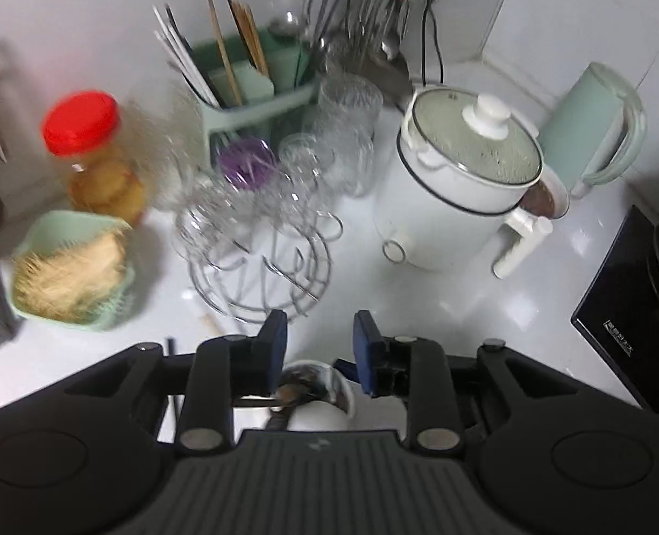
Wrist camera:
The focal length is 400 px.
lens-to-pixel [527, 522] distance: 4.3 centimetres.
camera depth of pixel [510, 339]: 49.2 centimetres.
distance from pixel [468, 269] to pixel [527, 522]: 52.6 centimetres.
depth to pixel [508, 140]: 40.3 centimetres.
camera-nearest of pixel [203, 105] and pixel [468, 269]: Pixel [203, 105].
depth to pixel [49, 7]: 26.8 centimetres.
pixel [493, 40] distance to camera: 88.1 centimetres.
